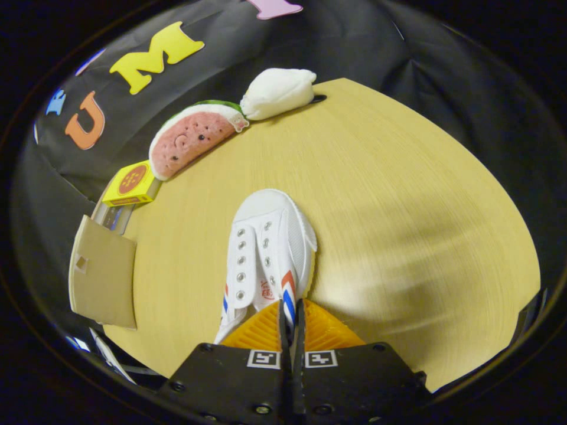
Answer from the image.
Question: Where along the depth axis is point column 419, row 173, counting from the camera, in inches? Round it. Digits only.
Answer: 7

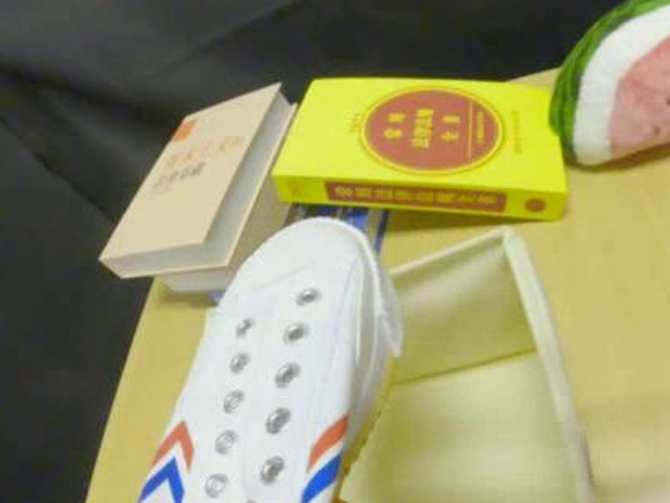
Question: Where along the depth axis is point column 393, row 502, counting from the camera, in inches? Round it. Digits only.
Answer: 13

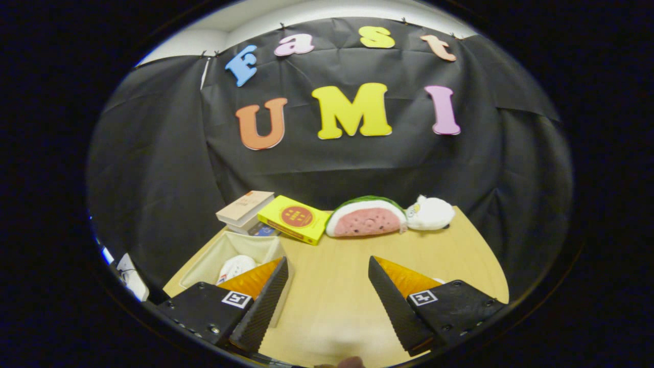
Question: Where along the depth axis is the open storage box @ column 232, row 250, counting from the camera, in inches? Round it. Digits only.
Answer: 16

